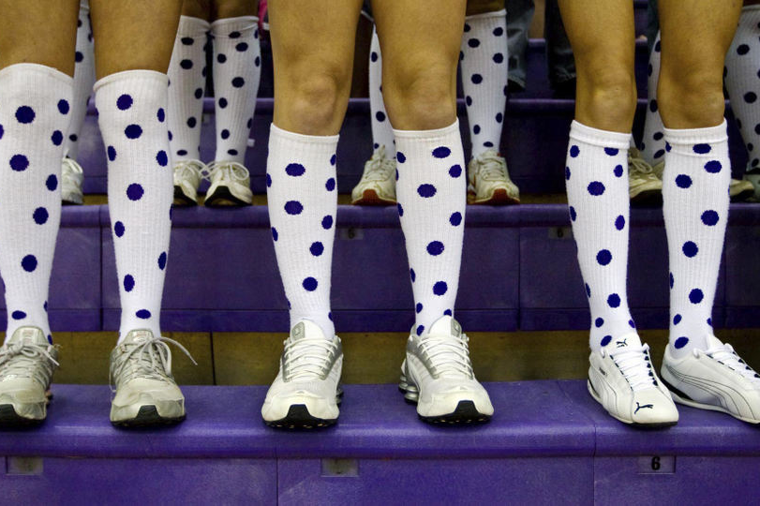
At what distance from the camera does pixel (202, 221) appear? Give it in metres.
1.60
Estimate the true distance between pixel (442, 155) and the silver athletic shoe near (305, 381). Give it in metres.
0.35
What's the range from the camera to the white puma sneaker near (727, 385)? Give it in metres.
1.33
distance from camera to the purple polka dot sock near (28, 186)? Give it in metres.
1.31
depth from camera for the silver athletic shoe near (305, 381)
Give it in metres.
1.30
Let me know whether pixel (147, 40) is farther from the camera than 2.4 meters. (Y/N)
N.
